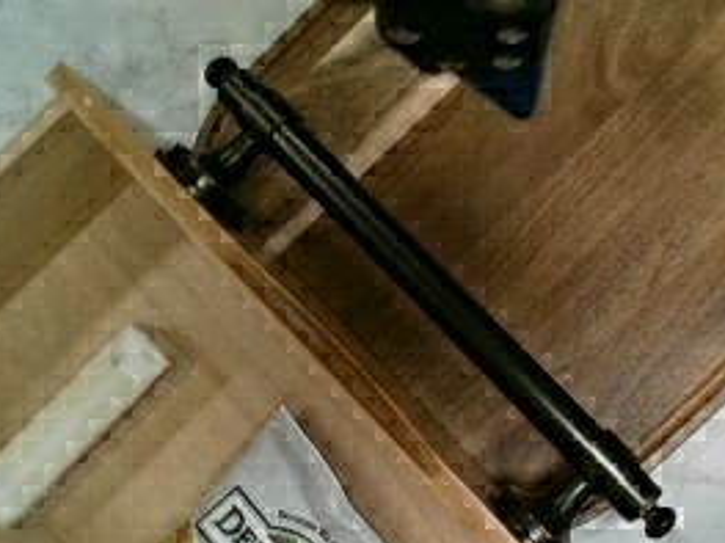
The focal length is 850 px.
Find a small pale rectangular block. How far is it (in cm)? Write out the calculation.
Pixel: (67, 425)
Edge pixels: (50, 403), (93, 446)
Apparent span = sqrt((93 - 50)^2 + (446 - 403)^2) = 61 px
True span ≈ 2.9 cm
Depth = focal length * true span / apparent span = 850 * 2.9 / 61 = 40.4 cm
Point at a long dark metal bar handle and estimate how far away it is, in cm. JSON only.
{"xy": [434, 296], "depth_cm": 38.4}
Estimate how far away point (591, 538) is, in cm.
45.1
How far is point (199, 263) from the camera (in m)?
0.45
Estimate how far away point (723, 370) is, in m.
0.44
